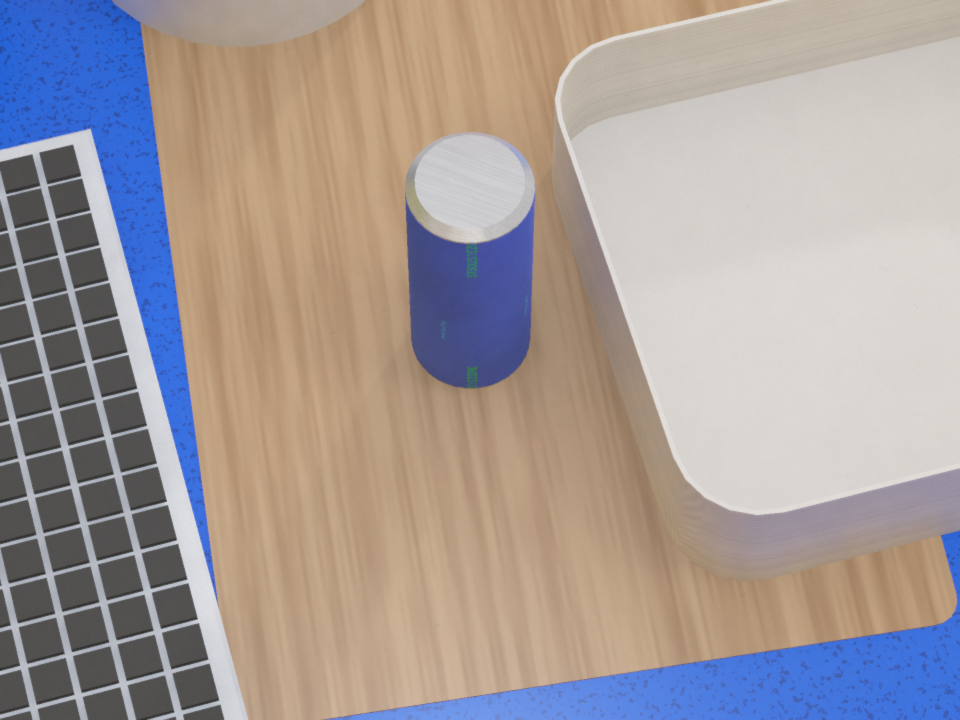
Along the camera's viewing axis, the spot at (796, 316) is 4.3 feet out.
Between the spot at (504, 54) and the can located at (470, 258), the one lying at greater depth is the spot at (504, 54).
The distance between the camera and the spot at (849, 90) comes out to 4.5 feet.
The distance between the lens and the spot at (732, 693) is 4.0 feet.
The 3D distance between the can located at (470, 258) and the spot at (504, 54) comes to 0.7 feet.
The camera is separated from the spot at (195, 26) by 4.5 feet.
